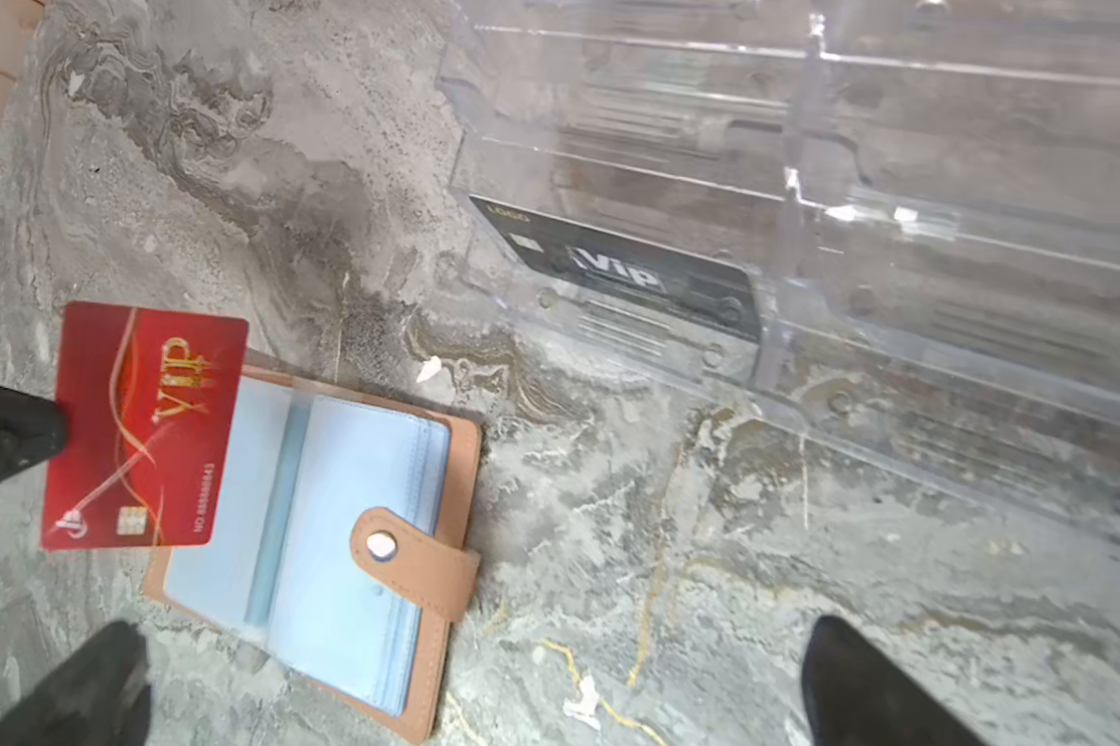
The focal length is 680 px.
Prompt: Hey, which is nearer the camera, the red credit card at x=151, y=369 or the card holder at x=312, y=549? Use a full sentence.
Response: Between the card holder at x=312, y=549 and the red credit card at x=151, y=369, the nearer to the camera turns out to be the red credit card.

